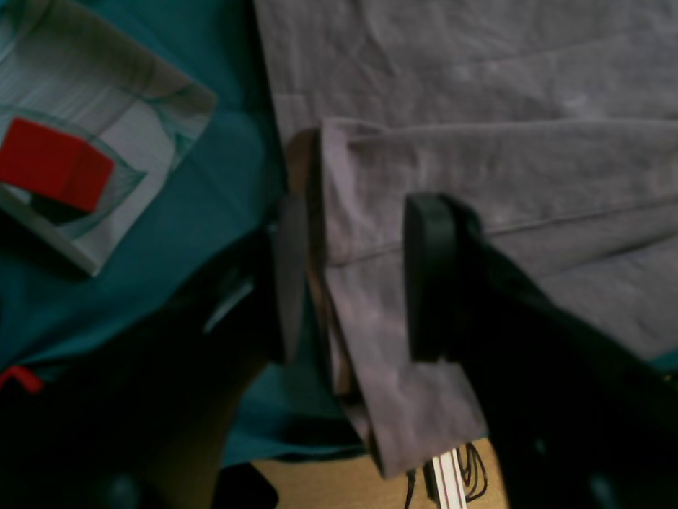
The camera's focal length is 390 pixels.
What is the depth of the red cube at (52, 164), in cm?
17.5
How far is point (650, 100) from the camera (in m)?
0.236
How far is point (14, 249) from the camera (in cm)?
19.3
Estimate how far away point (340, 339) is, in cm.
19.6
